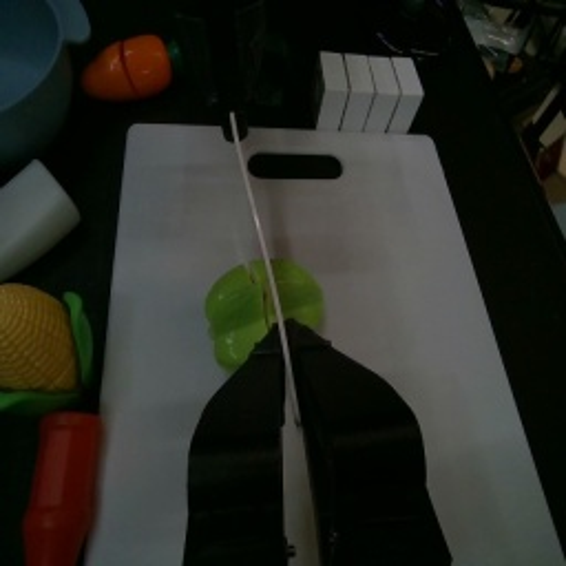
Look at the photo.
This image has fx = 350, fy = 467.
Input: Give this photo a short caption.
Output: Robot gripper cutting toy food
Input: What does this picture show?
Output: A black gripper holds a thin blade over a green toy vegetable on a white cutting board, with other toy food and items around it on a dark surface.
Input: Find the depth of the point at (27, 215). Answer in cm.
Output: About 21.8 cm
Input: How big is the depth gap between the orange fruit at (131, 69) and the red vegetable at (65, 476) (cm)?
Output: About 10.8 cm
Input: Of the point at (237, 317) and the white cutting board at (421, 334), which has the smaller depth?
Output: The point at (237, 317)
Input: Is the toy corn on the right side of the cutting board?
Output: No, the toy corn is to the left of the cutting board.
